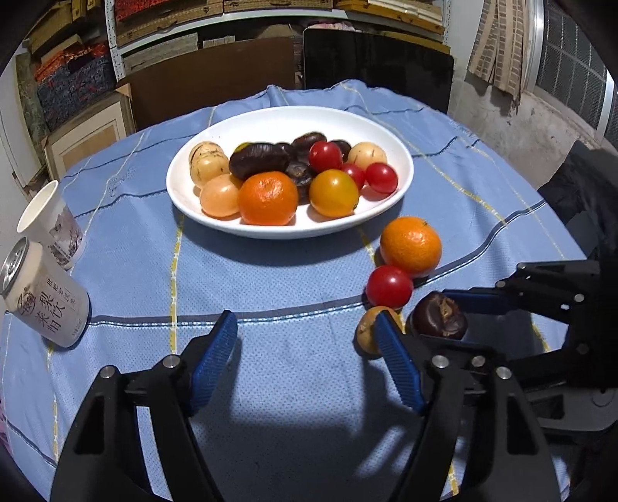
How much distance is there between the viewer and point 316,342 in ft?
0.464

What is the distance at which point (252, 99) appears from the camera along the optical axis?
0.423 m

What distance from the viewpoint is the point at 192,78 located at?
80.0cm

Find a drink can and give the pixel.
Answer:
[42,299]

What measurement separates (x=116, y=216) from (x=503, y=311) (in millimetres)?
378

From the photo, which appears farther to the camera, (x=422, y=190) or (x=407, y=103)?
(x=407, y=103)

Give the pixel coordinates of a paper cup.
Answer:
(52, 228)

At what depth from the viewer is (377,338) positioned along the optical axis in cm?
11.3

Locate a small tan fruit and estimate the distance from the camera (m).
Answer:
[367, 333], 0.128 m

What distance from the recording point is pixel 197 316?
14.9 cm

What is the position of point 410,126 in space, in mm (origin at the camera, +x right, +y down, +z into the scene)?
(187, -229, 352)

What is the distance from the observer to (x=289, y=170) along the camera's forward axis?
7.89 inches

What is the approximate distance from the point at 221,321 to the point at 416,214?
0.198 m

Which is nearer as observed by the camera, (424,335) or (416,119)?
(424,335)

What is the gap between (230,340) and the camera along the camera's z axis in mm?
108

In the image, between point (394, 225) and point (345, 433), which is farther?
point (394, 225)

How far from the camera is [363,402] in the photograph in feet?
0.386

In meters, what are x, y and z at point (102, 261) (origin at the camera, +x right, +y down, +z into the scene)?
(-0.205, 0.007, 0.175)

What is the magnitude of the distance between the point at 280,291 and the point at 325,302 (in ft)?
0.104

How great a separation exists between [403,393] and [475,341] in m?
0.109
